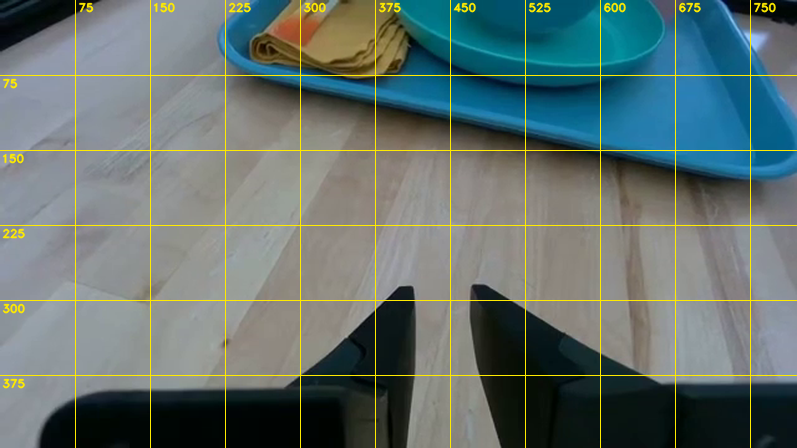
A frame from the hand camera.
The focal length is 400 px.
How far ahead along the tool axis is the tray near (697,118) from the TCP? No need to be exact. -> Approximately 9 in.
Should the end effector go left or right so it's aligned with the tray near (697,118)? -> Right.
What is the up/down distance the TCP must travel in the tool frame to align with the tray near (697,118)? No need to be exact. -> 1 in up.
